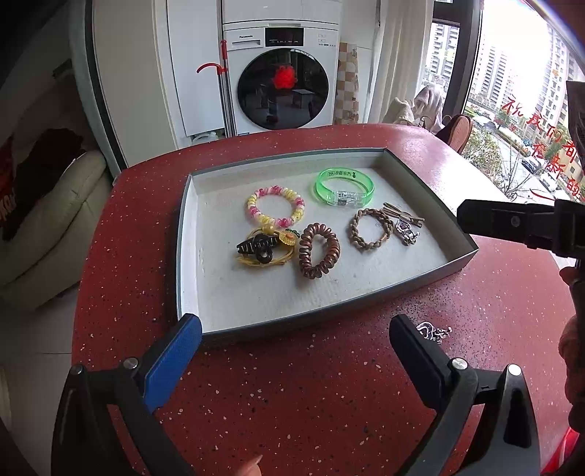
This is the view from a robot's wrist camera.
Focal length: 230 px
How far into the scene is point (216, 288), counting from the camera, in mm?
193 millimetres
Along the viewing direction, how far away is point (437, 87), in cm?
60.6 centimetres
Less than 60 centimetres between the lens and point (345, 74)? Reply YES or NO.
NO
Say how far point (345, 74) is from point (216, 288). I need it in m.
1.371 metres
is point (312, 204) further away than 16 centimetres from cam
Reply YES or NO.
YES
